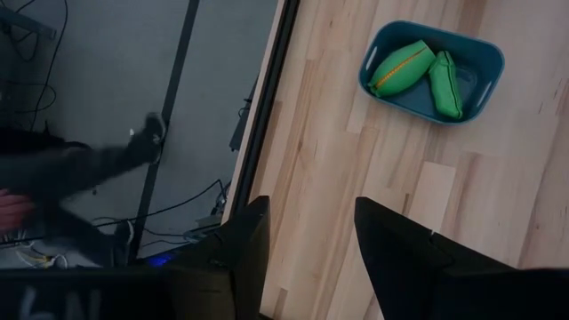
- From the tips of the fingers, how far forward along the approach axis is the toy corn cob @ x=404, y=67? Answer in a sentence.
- In the gripper's forward direction, the gap from the tips to the toy corn cob @ x=404, y=67 measures 310 mm.
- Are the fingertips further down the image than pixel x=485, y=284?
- No.
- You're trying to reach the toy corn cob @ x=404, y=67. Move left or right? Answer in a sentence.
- Relative to the end effector, the toy corn cob @ x=404, y=67 falls on the right.
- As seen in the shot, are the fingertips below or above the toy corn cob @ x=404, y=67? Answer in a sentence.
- The fingertips appear below the toy corn cob @ x=404, y=67 in the shot.
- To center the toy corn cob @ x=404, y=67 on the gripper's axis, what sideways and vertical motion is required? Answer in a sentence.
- To center the toy corn cob @ x=404, y=67 on the tool axis, the gripper moves 146 mm to the right and 44 mm up.
